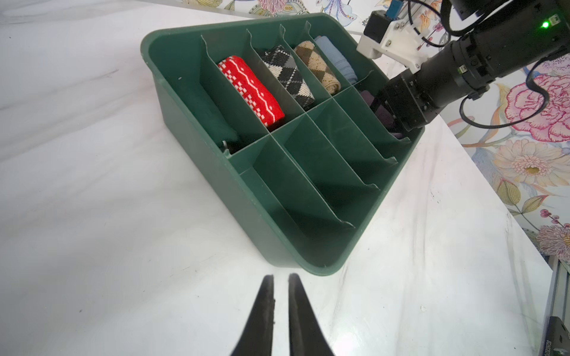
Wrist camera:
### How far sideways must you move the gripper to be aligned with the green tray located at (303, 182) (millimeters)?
24 mm right

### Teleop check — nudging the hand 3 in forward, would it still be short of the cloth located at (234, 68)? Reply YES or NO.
YES

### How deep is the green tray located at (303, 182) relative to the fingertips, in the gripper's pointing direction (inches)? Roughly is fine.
5 in

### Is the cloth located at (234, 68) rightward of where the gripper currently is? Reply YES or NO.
NO

